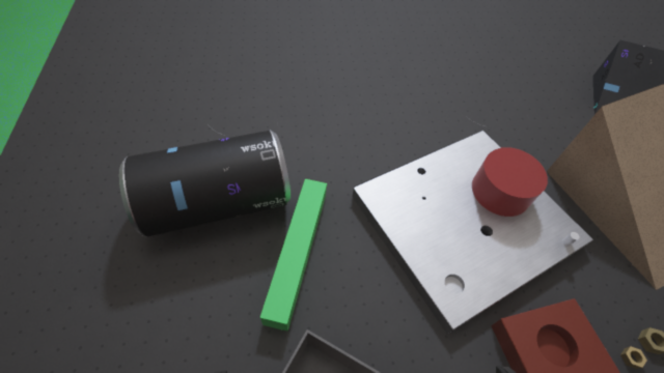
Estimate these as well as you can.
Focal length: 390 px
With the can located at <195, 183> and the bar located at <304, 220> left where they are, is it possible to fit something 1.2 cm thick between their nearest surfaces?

No.

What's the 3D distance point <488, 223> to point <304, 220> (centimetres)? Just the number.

16.0

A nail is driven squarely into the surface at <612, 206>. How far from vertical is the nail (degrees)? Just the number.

90

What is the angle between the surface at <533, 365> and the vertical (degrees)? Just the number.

90

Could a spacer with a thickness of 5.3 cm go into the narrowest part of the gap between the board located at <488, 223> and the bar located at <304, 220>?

No.

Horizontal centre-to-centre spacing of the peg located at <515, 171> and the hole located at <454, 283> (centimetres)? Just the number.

10.8

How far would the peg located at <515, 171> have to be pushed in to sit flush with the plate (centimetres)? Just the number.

3.1

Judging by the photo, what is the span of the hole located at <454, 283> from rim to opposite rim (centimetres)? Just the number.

1.6

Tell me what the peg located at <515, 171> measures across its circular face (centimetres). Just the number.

5.4

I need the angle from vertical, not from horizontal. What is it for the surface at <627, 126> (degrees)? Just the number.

56

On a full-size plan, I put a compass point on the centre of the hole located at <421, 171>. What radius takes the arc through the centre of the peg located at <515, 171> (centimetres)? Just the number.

7.4

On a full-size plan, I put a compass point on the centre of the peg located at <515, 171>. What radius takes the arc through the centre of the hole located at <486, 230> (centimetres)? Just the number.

4.8

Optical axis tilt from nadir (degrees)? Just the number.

35

